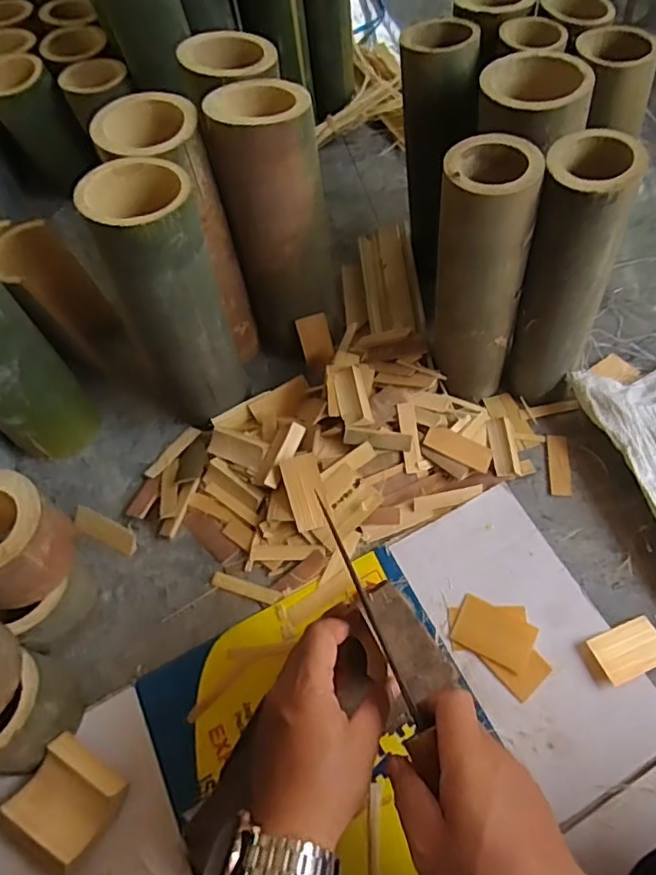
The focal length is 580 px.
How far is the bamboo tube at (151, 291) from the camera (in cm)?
55.6
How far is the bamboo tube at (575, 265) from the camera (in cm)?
57.3
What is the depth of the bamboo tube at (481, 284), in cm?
55.9
